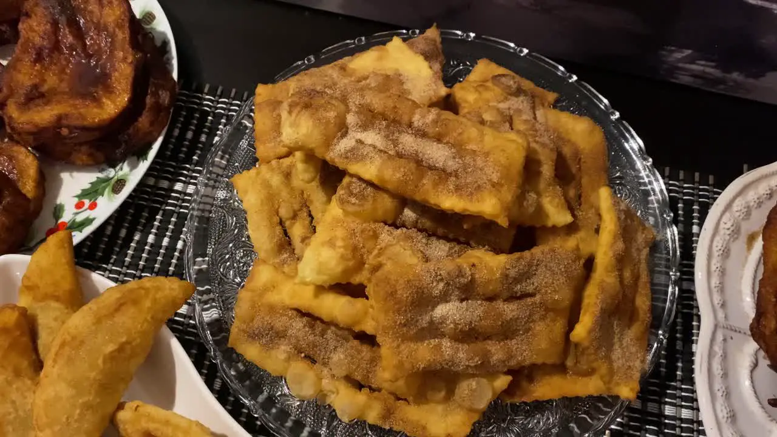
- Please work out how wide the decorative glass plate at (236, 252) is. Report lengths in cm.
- 31.2 centimetres
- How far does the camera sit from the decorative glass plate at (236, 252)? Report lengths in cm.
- 53.6 centimetres
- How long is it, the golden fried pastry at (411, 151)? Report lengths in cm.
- 13.9 centimetres
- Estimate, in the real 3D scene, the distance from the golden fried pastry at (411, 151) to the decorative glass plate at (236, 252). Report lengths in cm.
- 14.8 centimetres
